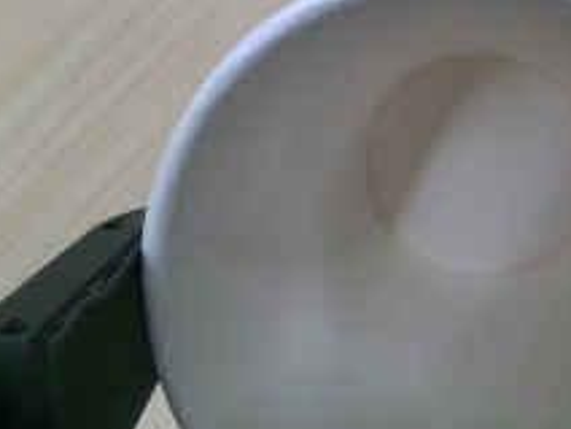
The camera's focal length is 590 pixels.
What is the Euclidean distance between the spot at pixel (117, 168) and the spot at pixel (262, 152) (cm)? Approx. 13.2 cm.
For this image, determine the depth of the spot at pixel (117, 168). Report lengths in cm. Approx. 20.6 cm.
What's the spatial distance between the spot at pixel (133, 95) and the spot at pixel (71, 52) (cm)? Approx. 2.7 cm.
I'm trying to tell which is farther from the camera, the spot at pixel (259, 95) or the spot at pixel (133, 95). The spot at pixel (133, 95).
